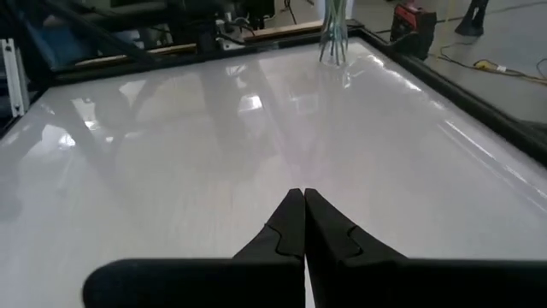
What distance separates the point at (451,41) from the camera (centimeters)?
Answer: 270.8 centimeters from the camera.
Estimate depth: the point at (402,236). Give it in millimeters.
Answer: 262 millimeters, roughly.
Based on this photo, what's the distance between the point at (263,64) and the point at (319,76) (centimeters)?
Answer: 13.6 centimeters or so.
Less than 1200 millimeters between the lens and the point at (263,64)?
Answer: yes
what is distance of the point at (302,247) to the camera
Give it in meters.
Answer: It's 0.064 meters away.
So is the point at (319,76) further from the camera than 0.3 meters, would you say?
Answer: yes
